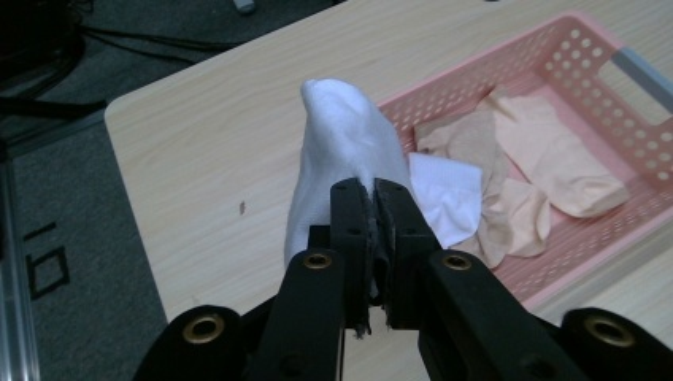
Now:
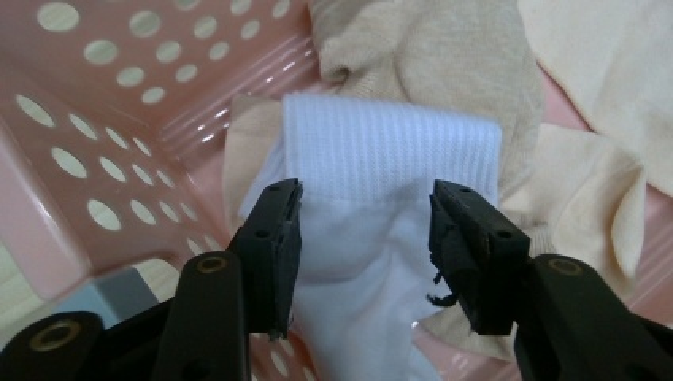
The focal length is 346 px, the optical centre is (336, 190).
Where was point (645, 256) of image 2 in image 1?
[555, 238]
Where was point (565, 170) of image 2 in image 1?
[516, 196]
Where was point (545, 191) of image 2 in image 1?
[507, 203]
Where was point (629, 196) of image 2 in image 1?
[542, 208]
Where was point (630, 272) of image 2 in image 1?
[543, 238]
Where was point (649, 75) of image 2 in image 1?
[556, 164]
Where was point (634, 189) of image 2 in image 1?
[544, 205]
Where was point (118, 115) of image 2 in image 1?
hidden
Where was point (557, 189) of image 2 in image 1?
[512, 203]
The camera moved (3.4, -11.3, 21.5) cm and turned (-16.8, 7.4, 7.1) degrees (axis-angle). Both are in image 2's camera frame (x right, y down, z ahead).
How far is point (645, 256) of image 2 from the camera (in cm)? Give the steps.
In image 1: (555, 238)
Lens distortion: small
Without the rotation = (555, 238) rotated by (16.8, -7.4, -7.1) degrees = (497, 113)
Parallax in x = 497 - 645 = -148 px
Pixels from centre = 497 - 336 = 161 px
Depth = (focal length · move right - pixels from centre · move ahead) / parallax = (346 · 3.4 - 161 · 21.5) / (-148) = (1176.4 - 3461.5) / (-148) = -2285.1 / (-148) = 15.4 cm
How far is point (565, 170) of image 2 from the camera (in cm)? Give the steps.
In image 1: (516, 196)
Lens distortion: small
Without the rotation = (516, 196) rotated by (16.8, -7.4, -7.1) degrees = (462, 75)
Parallax in x = 462 - 565 = -103 px
Pixels from centre = 462 - 336 = 126 px
Depth = (focal length · move right - pixels from centre · move ahead) / parallax = (346 · 3.4 - 126 · 21.5) / (-103) = (1176.4 - 2709) / (-103) = -1532.6 / (-103) = 14.9 cm
